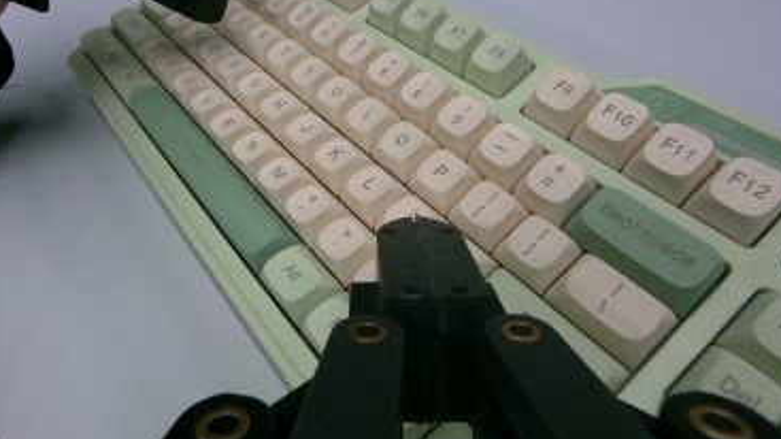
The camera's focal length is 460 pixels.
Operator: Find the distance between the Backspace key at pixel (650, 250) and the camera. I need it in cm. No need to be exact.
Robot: The depth is 12cm.
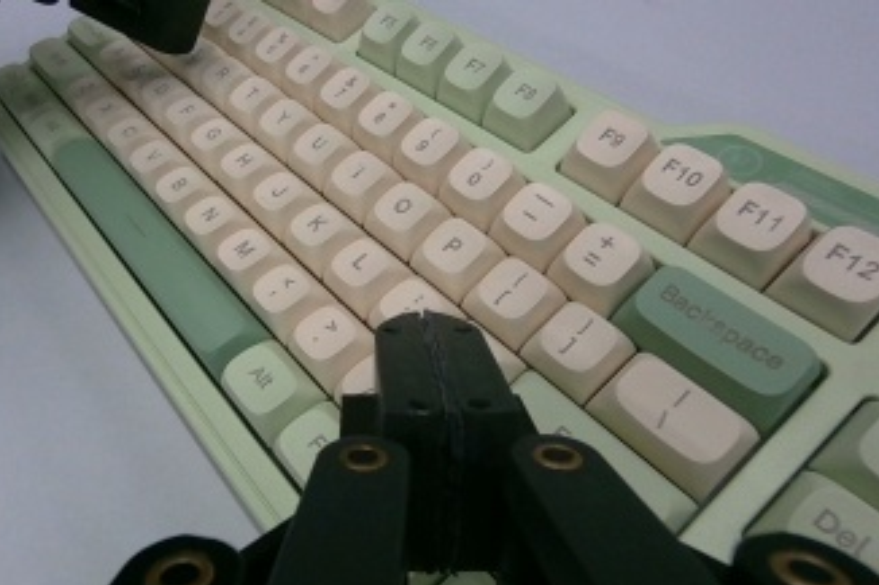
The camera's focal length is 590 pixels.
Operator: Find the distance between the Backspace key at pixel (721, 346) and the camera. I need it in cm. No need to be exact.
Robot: The depth is 12cm.
